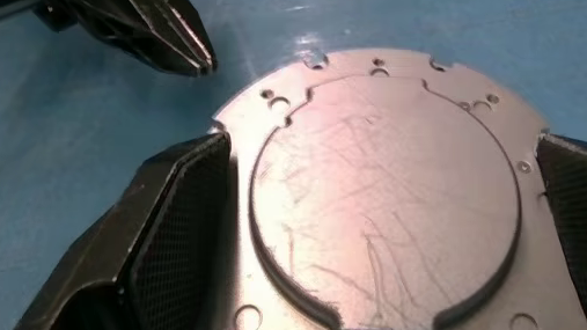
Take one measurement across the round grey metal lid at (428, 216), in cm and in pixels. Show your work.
Real span ≈ 6.3 cm
Endpoints: (230, 216), (551, 216)
Apparent span = 551 - 230 = 321 px
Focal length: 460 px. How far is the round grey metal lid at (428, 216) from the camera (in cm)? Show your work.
Depth = focal length × real span / apparent span = 460 × 6.3 / 321 = 9.0 cm
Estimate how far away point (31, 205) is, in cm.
16.6
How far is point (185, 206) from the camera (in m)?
0.076
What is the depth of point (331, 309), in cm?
7.5
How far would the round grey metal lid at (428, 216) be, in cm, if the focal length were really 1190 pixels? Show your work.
Depth = focal length × real span / apparent span = 1190 × 6.3 / 321 = 23.4 cm
